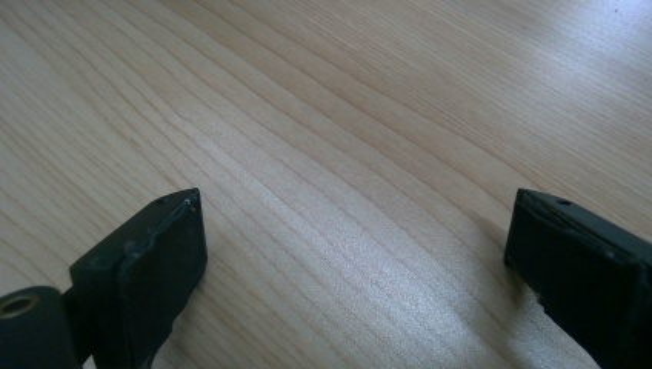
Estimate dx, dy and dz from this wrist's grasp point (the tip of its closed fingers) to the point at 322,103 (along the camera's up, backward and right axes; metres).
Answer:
(0.037, -0.014, -0.010)

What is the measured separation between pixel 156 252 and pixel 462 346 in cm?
7.9

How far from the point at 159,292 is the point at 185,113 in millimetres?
78

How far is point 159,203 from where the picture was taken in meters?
0.078

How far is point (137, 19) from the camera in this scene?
0.150 m

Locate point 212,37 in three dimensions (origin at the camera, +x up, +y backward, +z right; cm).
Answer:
(6.3, -14.3, -4.8)

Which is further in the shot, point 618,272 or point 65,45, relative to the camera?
point 65,45

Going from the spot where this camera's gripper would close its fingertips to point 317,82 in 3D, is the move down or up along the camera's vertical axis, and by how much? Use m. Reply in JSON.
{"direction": "up", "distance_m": 0.047}

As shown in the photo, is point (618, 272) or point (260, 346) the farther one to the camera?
point (260, 346)

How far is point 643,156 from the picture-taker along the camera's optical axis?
0.115 metres

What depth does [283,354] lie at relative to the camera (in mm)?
88

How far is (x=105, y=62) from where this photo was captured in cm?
13.8

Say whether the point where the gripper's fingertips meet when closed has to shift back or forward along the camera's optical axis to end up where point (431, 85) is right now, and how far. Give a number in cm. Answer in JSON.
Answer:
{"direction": "forward", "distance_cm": 1.8}

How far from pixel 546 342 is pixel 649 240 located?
4.8 centimetres

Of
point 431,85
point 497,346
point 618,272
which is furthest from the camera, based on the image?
point 431,85

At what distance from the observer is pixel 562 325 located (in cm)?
6.7

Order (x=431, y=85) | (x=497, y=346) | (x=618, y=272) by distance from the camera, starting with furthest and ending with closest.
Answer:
(x=431, y=85)
(x=497, y=346)
(x=618, y=272)

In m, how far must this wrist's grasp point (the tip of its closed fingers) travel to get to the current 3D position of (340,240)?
0.016

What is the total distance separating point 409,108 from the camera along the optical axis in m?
0.125

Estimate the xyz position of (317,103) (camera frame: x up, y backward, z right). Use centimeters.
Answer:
(3.0, -12.6, -0.3)

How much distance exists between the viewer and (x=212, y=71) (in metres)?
0.134

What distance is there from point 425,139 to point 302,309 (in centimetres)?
7.1

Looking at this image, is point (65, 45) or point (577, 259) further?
point (65, 45)

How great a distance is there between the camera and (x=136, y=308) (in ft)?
0.196

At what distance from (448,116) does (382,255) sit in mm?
60

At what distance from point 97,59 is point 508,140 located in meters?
0.165

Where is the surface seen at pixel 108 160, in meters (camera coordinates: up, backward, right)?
(0.008, -0.116, -0.075)
